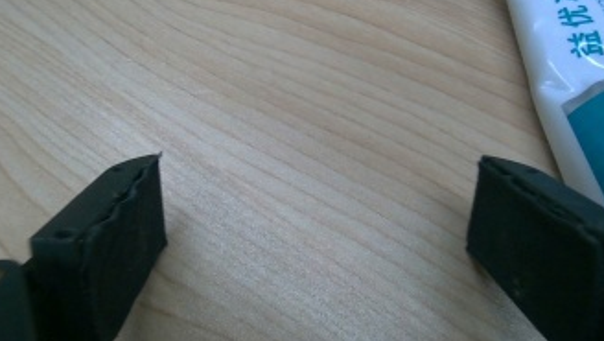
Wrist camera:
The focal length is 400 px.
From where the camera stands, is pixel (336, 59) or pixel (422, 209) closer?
pixel (422, 209)
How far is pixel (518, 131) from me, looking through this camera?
0.119 metres
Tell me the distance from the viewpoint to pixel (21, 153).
0.110 metres
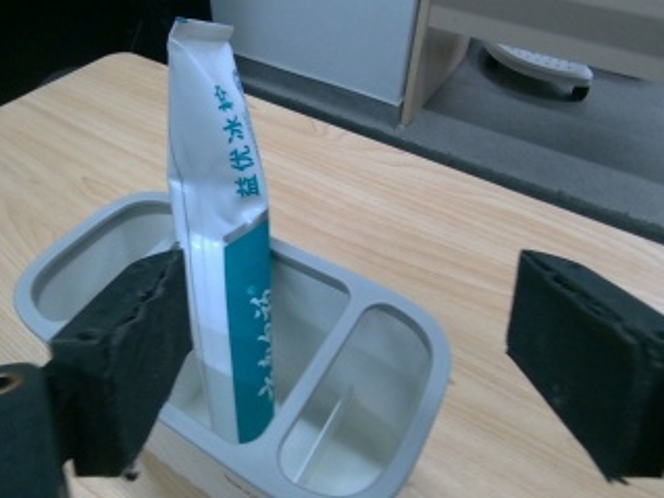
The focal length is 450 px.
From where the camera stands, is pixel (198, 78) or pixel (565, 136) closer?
pixel (198, 78)
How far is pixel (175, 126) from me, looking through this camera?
0.143 metres
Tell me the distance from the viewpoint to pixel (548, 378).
0.085 metres
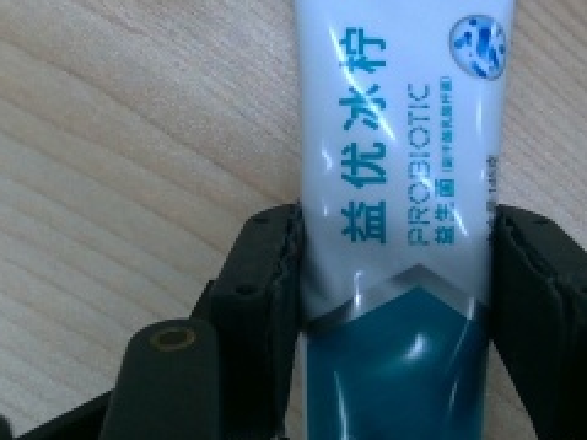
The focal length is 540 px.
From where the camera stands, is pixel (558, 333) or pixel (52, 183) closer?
pixel (558, 333)
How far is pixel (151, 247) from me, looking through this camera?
0.114 metres
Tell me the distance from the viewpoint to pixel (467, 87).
0.080 metres
